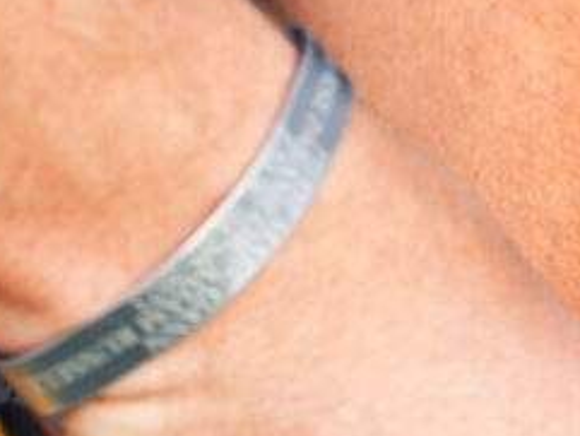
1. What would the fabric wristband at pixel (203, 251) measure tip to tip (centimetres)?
About 7.9 centimetres, I think.
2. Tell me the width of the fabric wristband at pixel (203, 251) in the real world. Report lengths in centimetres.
Approximately 1.3 centimetres.
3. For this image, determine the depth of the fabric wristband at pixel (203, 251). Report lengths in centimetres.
Roughly 65.3 centimetres.
